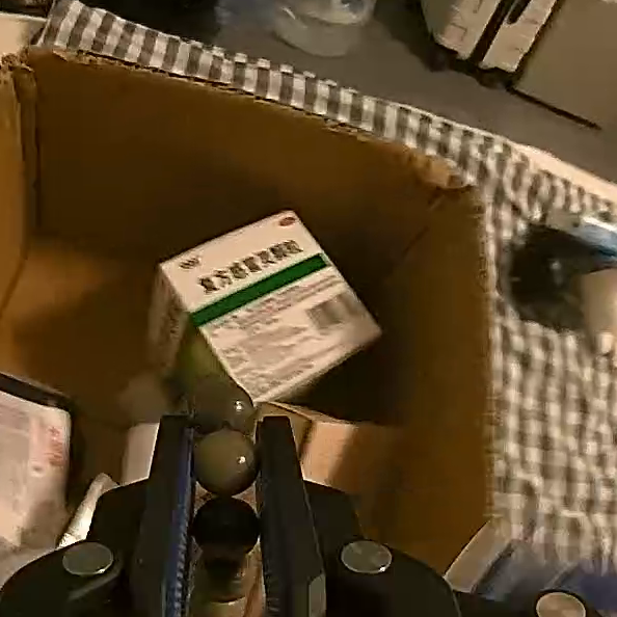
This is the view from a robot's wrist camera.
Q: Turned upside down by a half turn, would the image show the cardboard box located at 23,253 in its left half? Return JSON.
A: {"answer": "no"}
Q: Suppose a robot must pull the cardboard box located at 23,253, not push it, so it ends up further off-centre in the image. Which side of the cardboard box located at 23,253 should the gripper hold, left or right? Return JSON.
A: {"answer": "left"}
